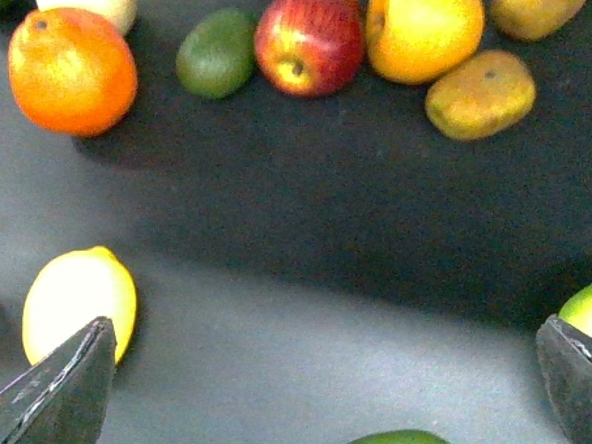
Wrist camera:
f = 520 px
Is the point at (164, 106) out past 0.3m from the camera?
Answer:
Yes
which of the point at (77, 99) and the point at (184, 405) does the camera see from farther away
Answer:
point at (77, 99)
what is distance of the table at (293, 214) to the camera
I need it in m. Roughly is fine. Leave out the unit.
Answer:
0.37
